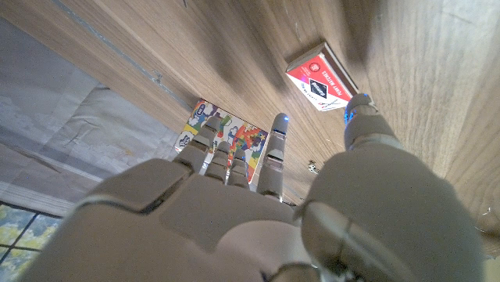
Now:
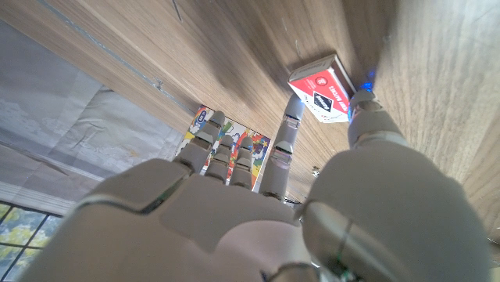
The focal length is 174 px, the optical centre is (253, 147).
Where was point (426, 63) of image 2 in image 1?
[413, 41]
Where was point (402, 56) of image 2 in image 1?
[392, 34]
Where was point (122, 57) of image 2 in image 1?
[122, 50]
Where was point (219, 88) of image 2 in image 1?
[220, 78]
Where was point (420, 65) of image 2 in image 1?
[408, 43]
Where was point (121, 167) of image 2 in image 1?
[116, 165]
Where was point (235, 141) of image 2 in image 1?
[234, 134]
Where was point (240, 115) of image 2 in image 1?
[238, 108]
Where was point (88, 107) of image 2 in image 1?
[83, 104]
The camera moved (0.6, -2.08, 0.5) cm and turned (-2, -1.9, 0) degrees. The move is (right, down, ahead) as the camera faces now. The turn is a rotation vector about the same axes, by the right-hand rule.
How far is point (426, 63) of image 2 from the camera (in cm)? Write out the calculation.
Match in image 1: (413, 41)
Lens distortion: small, but non-square pixels can throw off triangulation
Depth by eye ≈ 9.6 cm
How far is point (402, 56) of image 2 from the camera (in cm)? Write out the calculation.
Match in image 1: (392, 34)
Lens distortion: small, but non-square pixels can throw off triangulation
Depth by eye ≈ 9.7 cm
